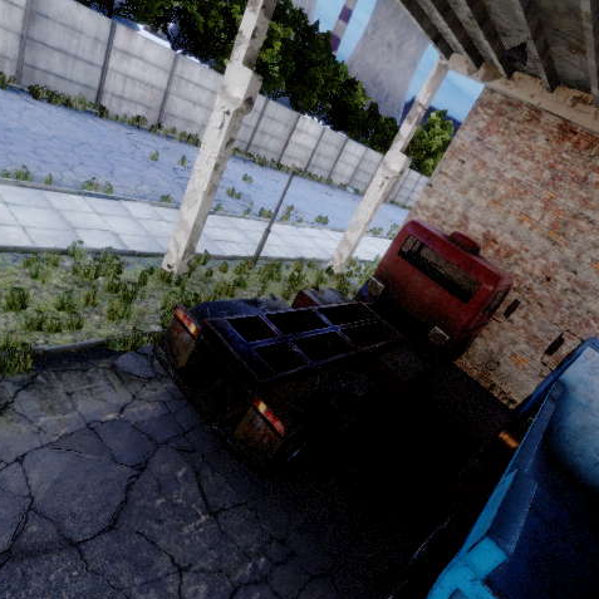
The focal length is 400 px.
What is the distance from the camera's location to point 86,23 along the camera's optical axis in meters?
17.6

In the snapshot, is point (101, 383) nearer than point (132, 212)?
Yes

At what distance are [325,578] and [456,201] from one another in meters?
11.6

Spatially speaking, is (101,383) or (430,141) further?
(430,141)

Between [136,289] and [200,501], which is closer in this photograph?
[200,501]

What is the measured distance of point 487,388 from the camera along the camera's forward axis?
12.7 metres

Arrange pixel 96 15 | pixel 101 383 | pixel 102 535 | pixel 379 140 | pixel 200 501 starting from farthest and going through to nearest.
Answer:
1. pixel 379 140
2. pixel 96 15
3. pixel 101 383
4. pixel 200 501
5. pixel 102 535

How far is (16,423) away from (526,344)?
493 inches

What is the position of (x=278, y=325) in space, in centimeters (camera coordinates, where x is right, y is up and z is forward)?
(-37, -52, 756)

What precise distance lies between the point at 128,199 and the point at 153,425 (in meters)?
8.61

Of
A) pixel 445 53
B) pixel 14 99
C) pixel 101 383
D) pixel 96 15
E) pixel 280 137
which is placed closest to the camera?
pixel 101 383

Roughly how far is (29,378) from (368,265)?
13354 millimetres

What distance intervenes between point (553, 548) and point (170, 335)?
6293mm

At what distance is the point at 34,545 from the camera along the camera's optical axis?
168 inches

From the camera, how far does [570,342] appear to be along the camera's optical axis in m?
11.2

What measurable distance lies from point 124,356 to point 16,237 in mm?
3954

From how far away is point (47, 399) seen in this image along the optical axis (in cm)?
582

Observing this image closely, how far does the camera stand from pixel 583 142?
10.8 m

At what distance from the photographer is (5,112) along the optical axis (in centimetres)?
1449

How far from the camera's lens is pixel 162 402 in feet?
21.8

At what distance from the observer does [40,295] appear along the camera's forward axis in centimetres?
759

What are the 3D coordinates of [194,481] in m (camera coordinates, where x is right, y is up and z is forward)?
(-1.44, -2.53, 5.54)

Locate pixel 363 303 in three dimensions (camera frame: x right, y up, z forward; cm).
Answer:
(171, -13, 1040)
